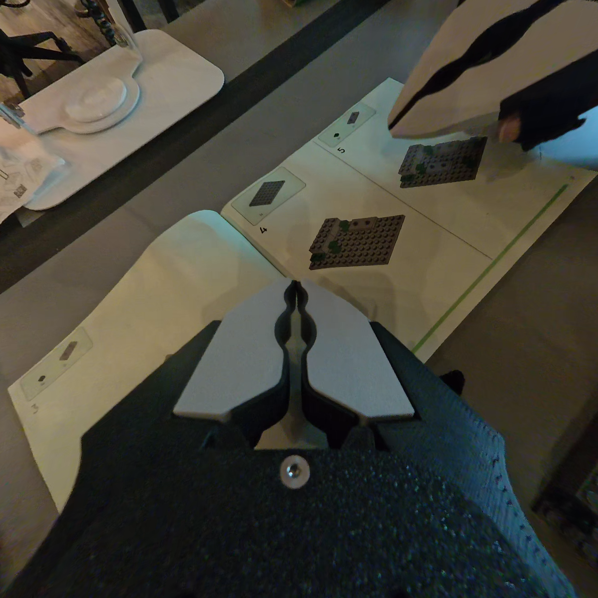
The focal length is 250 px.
Estimate the camera's range to point (130,64). Roughly is fine.
=> About 27 cm from the camera.
Estimate the camera's range to point (518,83). Roughly is fine.
=> About 12 cm from the camera.
Estimate the camera's range to point (219,47). Roughly is fine.
=> About 28 cm from the camera.
Estimate the camera's range to point (244,248). Roughly is fine.
=> About 18 cm from the camera.
Estimate the camera's range to point (589,141). Roughly is fine.
=> About 18 cm from the camera.
Estimate the camera's range to point (559,354). Roughly is fine.
=> About 14 cm from the camera.
i need the depth for point (537,306)
Roughly is fine.
=> Its depth is about 15 cm.
